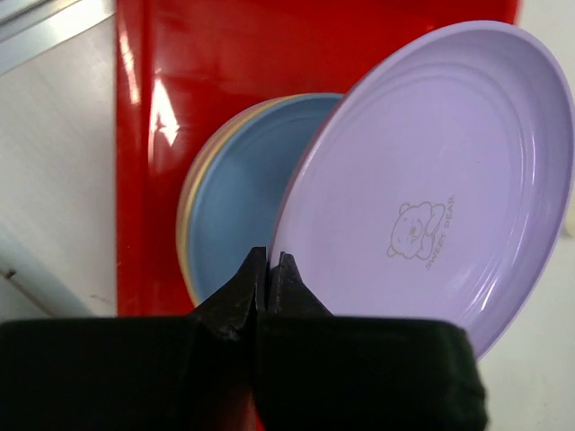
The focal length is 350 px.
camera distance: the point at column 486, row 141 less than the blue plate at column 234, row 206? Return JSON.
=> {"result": true}
